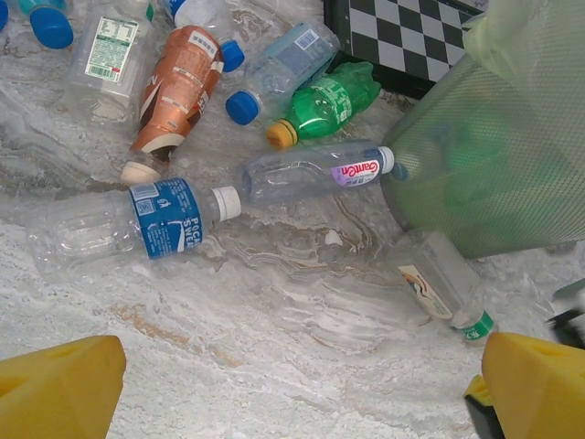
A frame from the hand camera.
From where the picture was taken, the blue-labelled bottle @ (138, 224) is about 27.6 cm away.
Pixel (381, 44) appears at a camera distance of 47.3 cm.
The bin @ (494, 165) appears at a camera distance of 33.6 cm.
